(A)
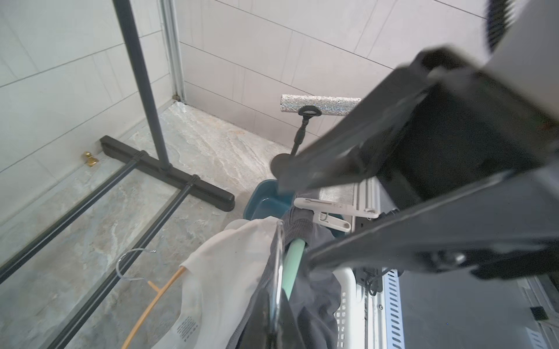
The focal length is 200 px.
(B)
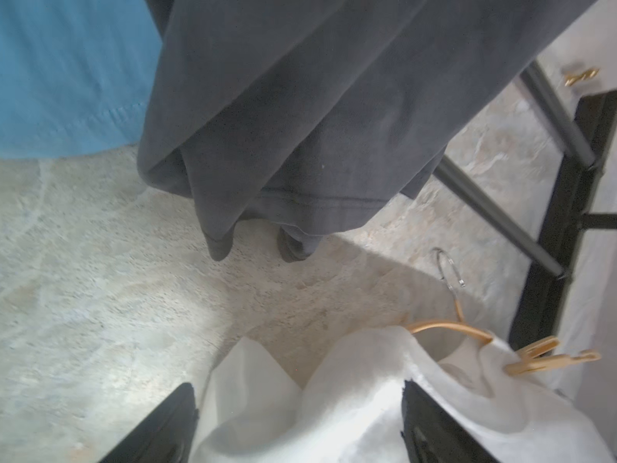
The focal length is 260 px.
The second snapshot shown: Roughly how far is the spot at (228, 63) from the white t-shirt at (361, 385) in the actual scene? Close to 140 mm.
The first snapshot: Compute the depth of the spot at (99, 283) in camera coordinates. About 362 mm.
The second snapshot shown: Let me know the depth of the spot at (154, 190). Close to 161 mm.
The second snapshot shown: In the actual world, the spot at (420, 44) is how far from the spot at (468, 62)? Just about 30 mm.
